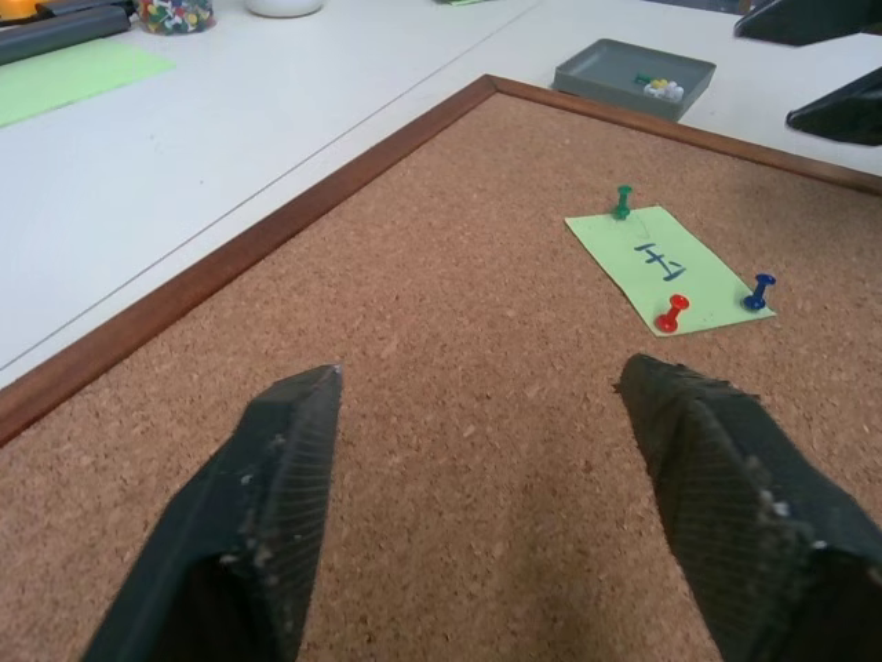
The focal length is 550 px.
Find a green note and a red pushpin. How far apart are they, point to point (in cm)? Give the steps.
Green note: pixel (664, 272), depth ≈ 21.4 cm
Red pushpin: pixel (670, 315), depth ≈ 18.9 cm
Gap across the image ≈ 2.0 cm
Depth gap = 21.4 - 18.9 = 2.5 cm
Distance = √(gap across the image² + depth gap²) = √(2.0² + 2.5²) = 3.2 cm
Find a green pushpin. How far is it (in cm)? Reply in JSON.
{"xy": [622, 206], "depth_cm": 23.8}
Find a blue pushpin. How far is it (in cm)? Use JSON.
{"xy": [760, 291], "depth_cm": 19.6}
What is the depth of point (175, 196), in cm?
26.6
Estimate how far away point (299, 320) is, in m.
0.19
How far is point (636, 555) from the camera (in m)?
0.14
